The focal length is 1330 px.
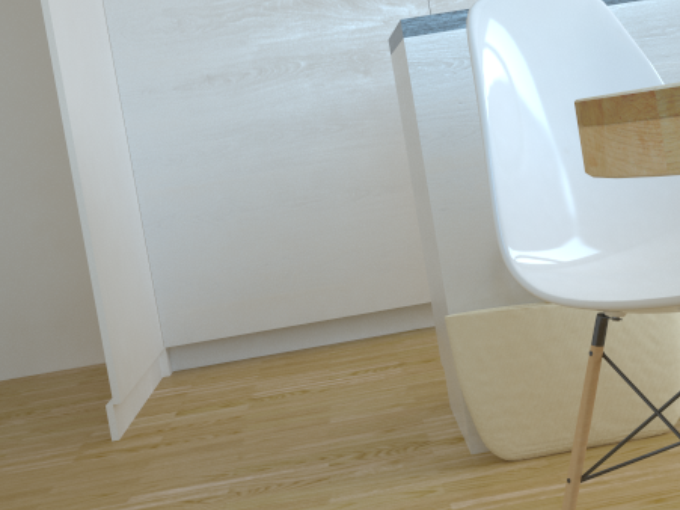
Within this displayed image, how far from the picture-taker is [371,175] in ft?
15.2

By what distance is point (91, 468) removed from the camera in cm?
345

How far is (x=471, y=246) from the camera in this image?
2861mm

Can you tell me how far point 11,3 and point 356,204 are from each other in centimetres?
162

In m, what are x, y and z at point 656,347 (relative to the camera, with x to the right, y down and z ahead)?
(0.66, 0.19, 2.75)

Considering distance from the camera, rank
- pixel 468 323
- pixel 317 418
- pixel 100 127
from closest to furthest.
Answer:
pixel 468 323
pixel 317 418
pixel 100 127

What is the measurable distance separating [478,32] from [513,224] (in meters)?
0.29

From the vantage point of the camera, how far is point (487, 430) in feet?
9.08

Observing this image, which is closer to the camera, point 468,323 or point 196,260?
point 468,323

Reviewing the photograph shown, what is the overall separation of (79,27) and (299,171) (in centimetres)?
96

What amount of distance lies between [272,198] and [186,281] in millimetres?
413

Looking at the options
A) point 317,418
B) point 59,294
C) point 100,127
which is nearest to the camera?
point 317,418

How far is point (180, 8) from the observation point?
459 cm

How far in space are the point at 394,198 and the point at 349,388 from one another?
0.97 m

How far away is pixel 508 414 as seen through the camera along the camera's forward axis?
9.04 ft

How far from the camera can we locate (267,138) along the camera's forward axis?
463 cm

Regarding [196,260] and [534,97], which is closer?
[534,97]

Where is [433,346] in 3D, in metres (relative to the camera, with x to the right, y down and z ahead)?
(0.31, 0.30, 4.36)

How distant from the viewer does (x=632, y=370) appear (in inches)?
108

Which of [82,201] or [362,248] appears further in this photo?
[362,248]

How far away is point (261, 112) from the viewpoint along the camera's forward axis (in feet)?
15.2

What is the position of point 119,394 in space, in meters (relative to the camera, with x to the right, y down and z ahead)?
(-0.60, 0.38, 3.74)

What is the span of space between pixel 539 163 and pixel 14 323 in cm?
376
